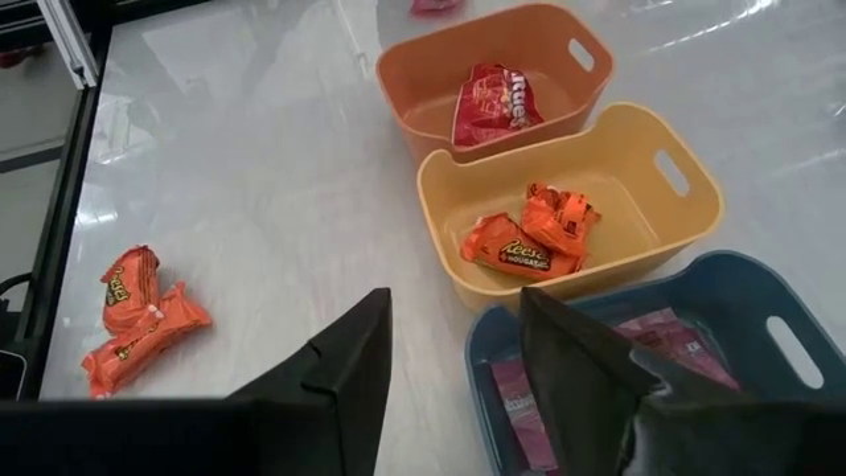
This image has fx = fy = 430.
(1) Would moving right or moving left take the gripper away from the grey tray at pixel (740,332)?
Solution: Left.
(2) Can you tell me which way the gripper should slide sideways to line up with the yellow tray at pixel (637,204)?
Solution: Right.
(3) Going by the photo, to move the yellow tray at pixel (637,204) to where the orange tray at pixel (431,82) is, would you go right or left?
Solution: Left.
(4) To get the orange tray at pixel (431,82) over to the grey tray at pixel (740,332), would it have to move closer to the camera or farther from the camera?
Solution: Closer.
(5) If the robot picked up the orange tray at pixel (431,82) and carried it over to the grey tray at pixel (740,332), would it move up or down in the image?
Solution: Down.
